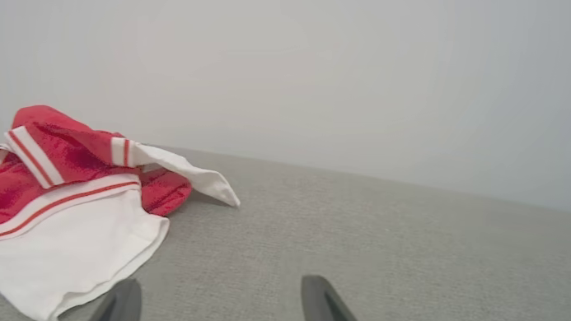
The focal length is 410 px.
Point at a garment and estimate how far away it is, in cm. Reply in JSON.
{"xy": [63, 209], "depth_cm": 33.9}
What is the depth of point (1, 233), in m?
0.342
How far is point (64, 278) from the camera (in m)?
0.304
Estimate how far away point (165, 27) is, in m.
0.629
